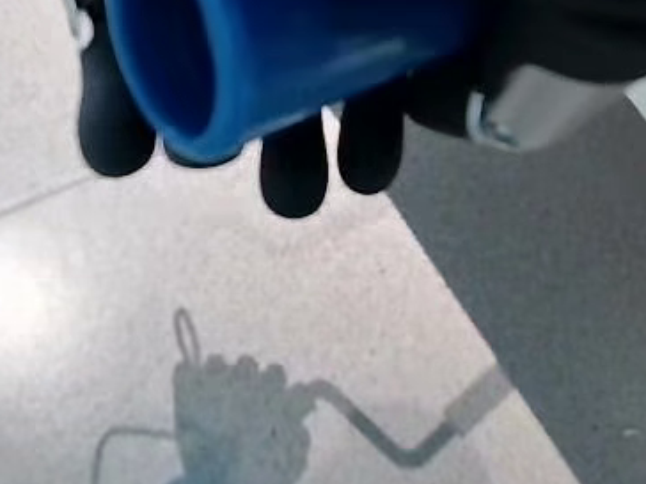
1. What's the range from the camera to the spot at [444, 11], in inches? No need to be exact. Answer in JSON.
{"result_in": 3}
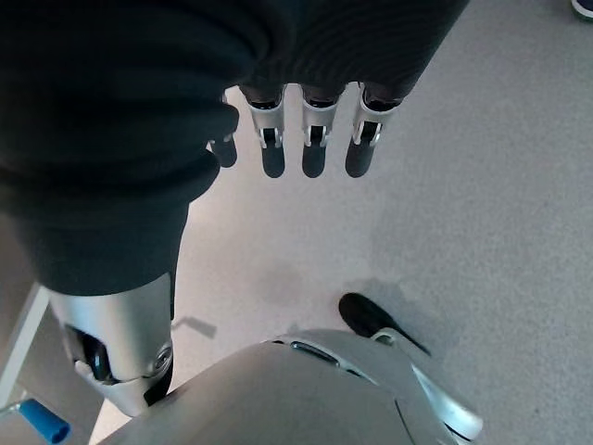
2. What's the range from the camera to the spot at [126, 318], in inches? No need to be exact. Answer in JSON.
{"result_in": 4}
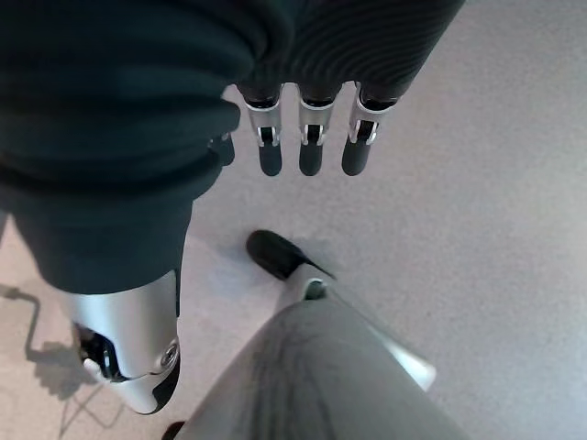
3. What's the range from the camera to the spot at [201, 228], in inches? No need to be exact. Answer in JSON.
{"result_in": 23}
